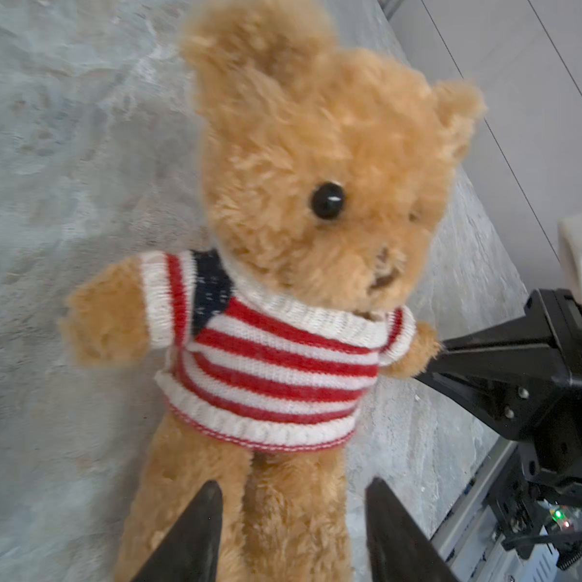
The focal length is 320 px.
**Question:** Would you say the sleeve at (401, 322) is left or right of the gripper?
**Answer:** right

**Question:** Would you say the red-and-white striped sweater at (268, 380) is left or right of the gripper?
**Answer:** left

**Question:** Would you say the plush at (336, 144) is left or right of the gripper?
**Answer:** right

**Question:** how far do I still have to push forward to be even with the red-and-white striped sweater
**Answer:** 6.9 cm

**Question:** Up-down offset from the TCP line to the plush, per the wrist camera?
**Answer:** up by 8.5 cm

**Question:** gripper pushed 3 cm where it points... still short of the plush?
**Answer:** yes

